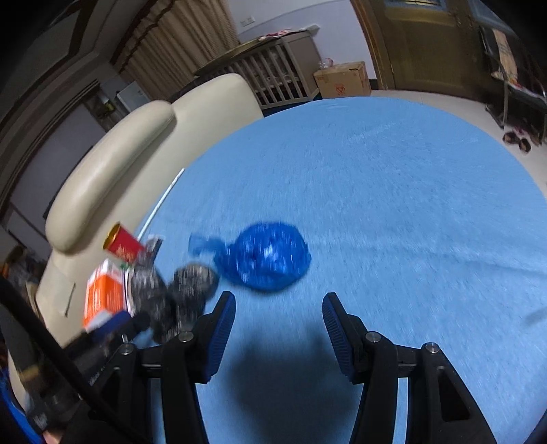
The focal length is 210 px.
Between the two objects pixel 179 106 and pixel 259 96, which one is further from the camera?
pixel 259 96

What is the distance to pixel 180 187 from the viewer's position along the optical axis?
0.471 m

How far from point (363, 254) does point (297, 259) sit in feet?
0.216

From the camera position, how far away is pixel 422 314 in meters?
0.138

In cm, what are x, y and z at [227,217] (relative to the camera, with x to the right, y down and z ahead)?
(-7.5, -3.6, 31.6)

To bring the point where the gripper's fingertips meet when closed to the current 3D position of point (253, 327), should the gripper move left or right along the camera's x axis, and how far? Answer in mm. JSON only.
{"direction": "left", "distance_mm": 25}

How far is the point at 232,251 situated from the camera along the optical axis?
0.188m

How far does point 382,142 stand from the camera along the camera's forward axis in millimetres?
271

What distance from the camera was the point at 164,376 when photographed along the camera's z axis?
0.173 feet

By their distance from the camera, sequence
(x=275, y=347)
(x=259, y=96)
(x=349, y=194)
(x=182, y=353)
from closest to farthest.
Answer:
(x=182, y=353)
(x=275, y=347)
(x=349, y=194)
(x=259, y=96)

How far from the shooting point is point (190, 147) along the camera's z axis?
55.6 centimetres

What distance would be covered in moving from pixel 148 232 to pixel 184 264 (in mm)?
210

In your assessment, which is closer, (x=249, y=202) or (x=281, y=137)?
(x=249, y=202)

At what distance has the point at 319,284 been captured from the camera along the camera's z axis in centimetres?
19.6

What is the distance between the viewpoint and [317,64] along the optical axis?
144.4 centimetres

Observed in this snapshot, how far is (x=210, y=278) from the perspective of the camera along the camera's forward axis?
23.6cm

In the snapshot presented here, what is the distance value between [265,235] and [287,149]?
0.243 metres

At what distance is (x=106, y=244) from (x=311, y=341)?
42.3 cm

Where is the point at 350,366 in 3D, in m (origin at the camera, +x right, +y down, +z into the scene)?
(0.029, 0.049, 0.068)

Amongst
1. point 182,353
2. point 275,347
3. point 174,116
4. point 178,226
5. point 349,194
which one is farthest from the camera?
point 174,116

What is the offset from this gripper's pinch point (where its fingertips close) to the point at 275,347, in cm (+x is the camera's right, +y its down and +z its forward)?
(-0.2, 6.3, 4.9)

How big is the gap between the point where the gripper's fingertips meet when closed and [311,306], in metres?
0.070

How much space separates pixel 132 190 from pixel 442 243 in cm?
63.3

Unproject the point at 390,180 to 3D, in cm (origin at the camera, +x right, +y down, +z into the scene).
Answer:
(14.2, -7.5, 22.7)

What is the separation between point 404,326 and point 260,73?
2040mm

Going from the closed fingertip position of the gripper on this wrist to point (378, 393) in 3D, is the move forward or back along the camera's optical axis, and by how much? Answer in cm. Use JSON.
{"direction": "back", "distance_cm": 8.3}

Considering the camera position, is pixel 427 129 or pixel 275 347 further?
pixel 427 129
